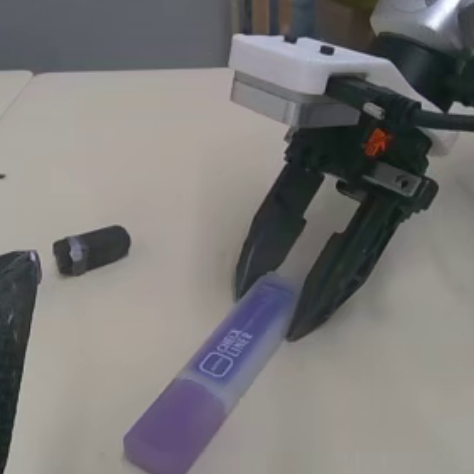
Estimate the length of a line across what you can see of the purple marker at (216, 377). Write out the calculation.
Real size ≈ 2.5 cm
Edge pixels: (193, 359), (240, 397)
Size in pixels = √((240 − 193)² + (397 − 359)²) = 60 px
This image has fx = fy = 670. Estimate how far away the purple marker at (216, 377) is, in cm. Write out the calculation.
Depth = focal length × real size ÷ size in pixels = 670 × 2.5 ÷ 60 = 27.9 cm
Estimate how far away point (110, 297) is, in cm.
34.1
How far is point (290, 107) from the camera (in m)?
0.246
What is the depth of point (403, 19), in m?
0.290
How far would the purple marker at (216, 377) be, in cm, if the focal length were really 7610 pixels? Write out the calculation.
Depth = focal length × real size ÷ size in pixels = 7610 × 2.5 ÷ 60 = 317.1 cm
